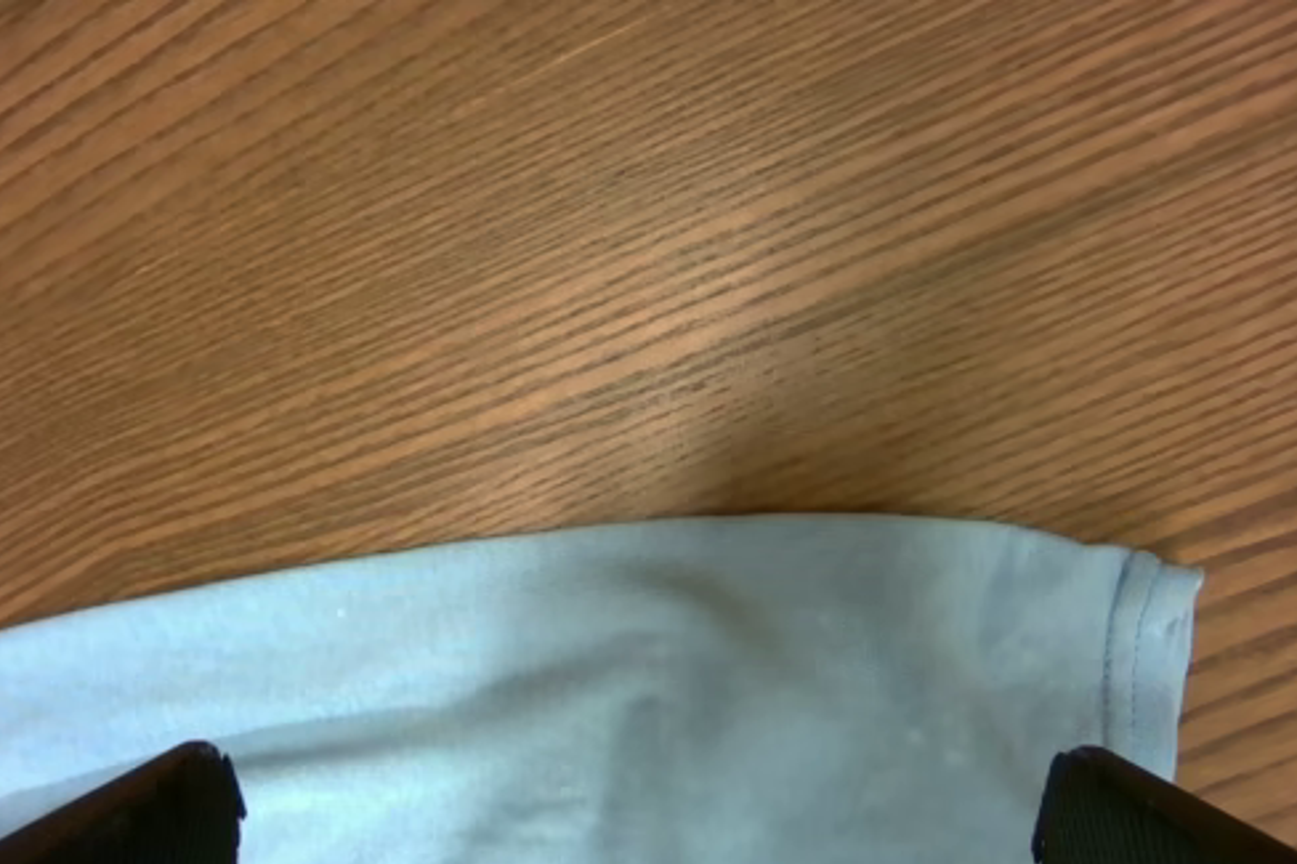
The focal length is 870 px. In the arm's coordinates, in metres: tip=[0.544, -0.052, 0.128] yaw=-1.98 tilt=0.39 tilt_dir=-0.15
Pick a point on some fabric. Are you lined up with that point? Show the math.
Fabric: at (660, 735)
Where the gripper would land: (691, 583)
Error right in the image: about -0.008 m
Error up in the image: about -0.040 m
Image right, in the arm's axes = (cos(yaw), sin(yaw)) = (cos(-1.98), sin(-1.98)) = (-0.398, -0.917)
Image up, in the arm's axes = (-sin(yaw), cos(yaw)) = (0.917, -0.398)
Move = error right * image right + error up * image up = -0.008 * (-0.398, -0.917) + (-0.040) * (0.917, -0.398) = (-0.033, 0.023) m
New position = tip + move = (0.544, -0.052) + (-0.033, 0.023) = (0.511, -0.029) m
Length of the move = sqrt((-0.033)^2 + 0.023^2) = 0.040 m
Lined up (within 0.02 m)? 0.040 >= 0.02, so no
